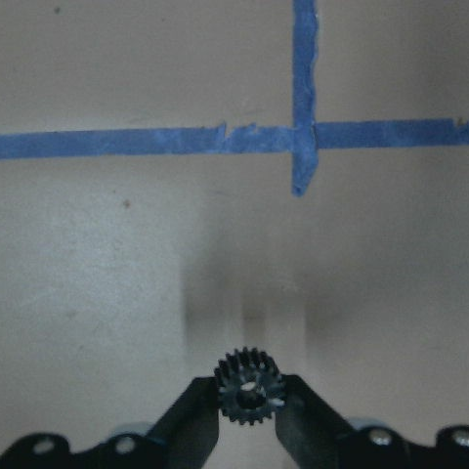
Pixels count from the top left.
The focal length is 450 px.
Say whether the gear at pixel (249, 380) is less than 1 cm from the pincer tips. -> No
